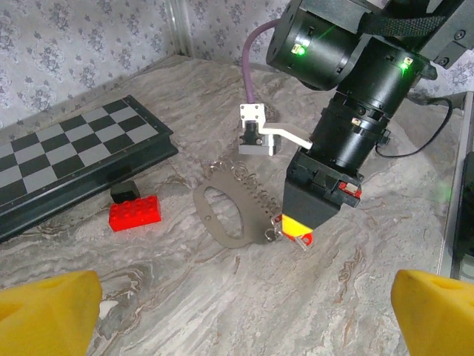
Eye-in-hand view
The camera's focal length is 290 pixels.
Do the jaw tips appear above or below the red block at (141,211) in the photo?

below

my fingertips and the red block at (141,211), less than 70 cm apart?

yes

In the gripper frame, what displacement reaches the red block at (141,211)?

left: 13.4 cm, down: 13.0 cm and forward: 25.2 cm

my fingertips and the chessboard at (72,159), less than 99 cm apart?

yes

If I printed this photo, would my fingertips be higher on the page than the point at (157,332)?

yes

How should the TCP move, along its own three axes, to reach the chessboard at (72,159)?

left: 25.7 cm, down: 9.0 cm and forward: 33.2 cm

